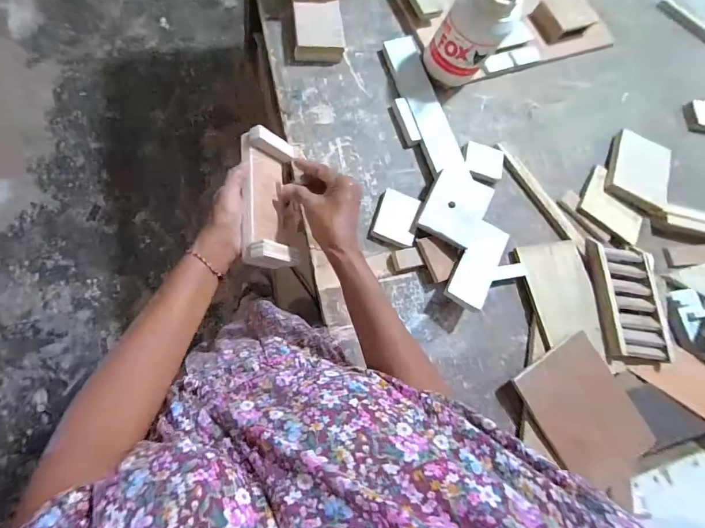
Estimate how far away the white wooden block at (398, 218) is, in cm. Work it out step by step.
Endpoints: (404, 193), (388, 244)
Physical size ≈ 8.0 cm
Size in pixels = √((404 − 388)² + (244 − 193)²) = 53 px
Focal length ≈ 370 px
Depth = focal length × physical size / size in pixels = 370 × 8.0 / 53 = 55.8 cm
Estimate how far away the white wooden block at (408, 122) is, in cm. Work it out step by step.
Endpoints: (396, 98), (415, 145)
Physical size ≈ 8.3 cm
Size in pixels = √((415 − 396)² + (145 − 98)²) = 51 px
Depth = focal length × physical size / size in pixels = 370 × 8.3 / 51 = 60.2 cm
